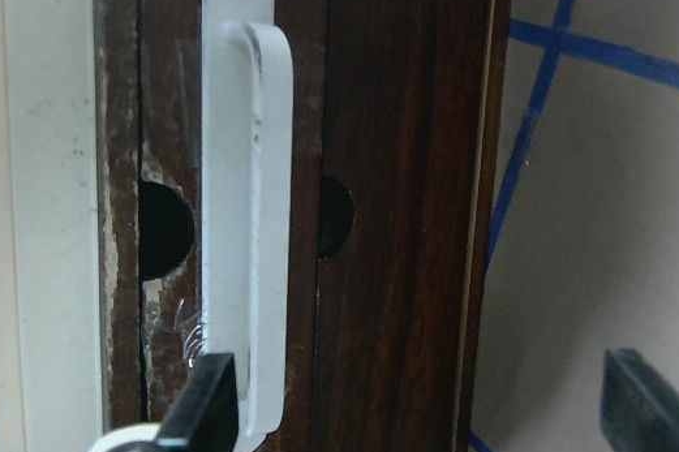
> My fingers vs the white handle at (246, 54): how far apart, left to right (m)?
In the left-right direction, the white handle at (246, 54) is displaced from the claw by 0.061 m to the left.
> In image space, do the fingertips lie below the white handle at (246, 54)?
Yes.
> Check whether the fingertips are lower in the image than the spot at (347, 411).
No.
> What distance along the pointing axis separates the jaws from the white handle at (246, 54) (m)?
Moving straight along its axis, the tool tip reaches the level of the white handle at (246, 54) after 0.087 m.
